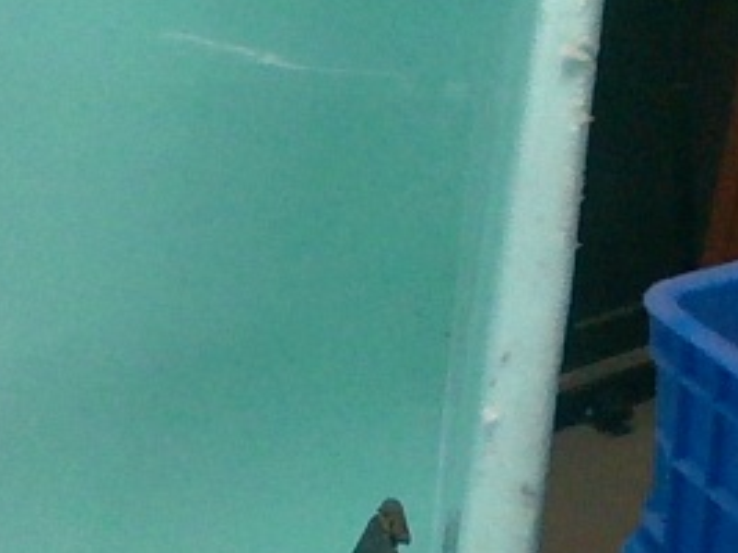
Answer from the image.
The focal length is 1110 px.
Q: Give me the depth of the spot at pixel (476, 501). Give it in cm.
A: Looks like 7.4 centimeters.
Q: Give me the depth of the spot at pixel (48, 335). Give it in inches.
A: About 6.8 inches from the camera.
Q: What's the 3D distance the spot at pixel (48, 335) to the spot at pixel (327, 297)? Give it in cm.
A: Close to 4.4 centimeters.
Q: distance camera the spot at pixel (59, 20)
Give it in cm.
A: About 18.3 centimeters from the camera.
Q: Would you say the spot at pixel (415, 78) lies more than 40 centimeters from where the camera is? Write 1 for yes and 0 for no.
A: 0
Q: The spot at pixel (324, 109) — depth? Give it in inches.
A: 7.0 inches, roughly.
